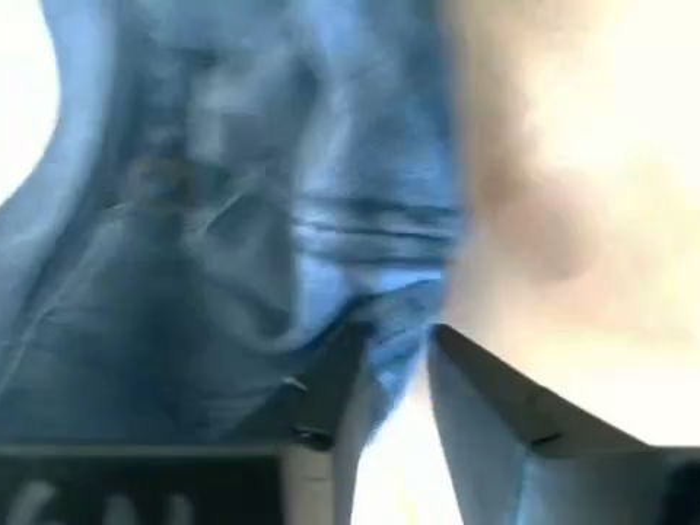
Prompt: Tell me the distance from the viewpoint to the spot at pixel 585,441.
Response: 58 mm.

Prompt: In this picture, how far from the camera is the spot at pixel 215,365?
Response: 138 mm.

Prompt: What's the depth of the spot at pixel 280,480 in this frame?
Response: 34 mm.

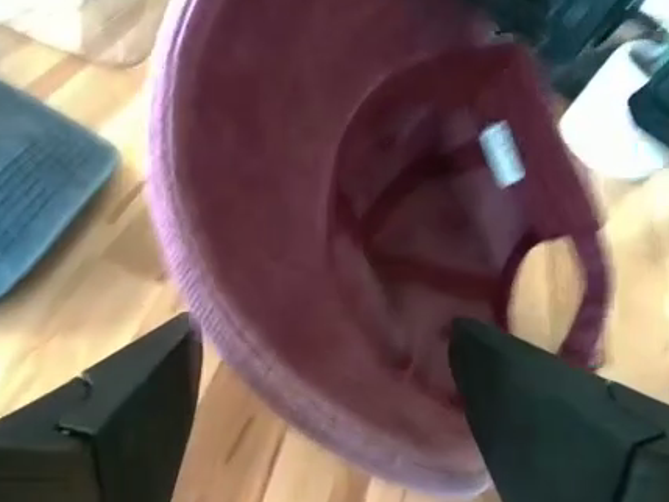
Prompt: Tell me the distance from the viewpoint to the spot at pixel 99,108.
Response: 338 mm.

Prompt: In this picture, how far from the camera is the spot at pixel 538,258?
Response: 387 mm.

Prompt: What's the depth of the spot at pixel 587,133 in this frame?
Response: 456 mm.

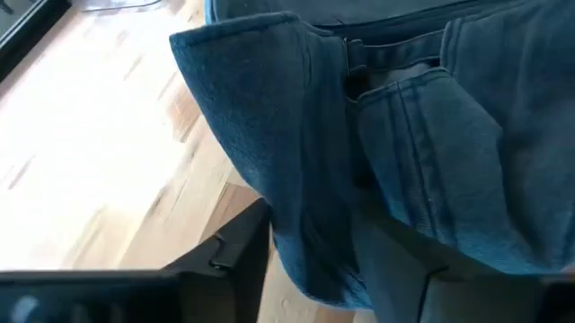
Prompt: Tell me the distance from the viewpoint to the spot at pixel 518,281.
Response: 40 mm.

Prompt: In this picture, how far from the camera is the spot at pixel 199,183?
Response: 188 mm.

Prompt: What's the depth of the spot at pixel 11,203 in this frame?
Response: 229 mm.

